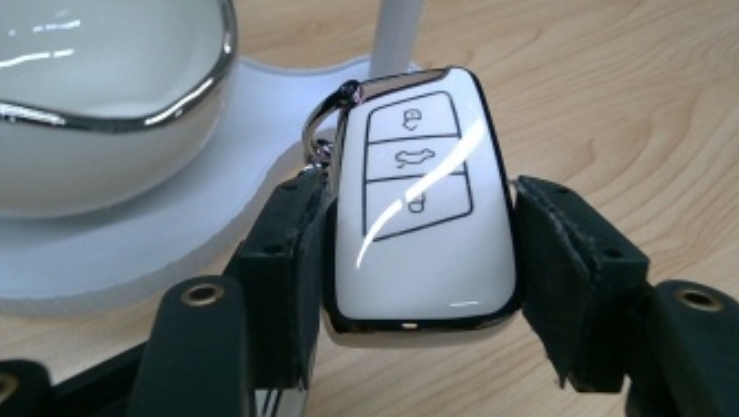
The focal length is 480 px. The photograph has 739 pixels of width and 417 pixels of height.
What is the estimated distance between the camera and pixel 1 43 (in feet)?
0.636

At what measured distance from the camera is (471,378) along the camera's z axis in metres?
0.192

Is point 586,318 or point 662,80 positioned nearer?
point 586,318

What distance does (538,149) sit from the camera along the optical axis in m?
0.269

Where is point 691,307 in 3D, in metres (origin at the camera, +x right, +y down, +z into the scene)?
(0.042, 0.013, 0.063)

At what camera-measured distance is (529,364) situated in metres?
0.198

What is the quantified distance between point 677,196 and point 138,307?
0.273 m

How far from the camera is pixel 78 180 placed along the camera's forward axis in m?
0.154

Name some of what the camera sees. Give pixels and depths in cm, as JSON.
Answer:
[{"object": "car key", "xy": [424, 211], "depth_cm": 9.5}]

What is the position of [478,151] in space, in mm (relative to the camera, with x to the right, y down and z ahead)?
(23, -12, 100)

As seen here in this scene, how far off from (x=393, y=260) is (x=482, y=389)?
12.3 cm

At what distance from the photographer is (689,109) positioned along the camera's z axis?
1.000 ft

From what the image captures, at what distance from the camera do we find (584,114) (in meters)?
0.291

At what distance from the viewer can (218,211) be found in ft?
0.678

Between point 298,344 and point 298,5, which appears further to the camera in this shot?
point 298,5

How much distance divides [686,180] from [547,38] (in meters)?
0.133

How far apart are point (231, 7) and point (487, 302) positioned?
6.29 inches

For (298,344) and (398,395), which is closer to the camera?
(298,344)
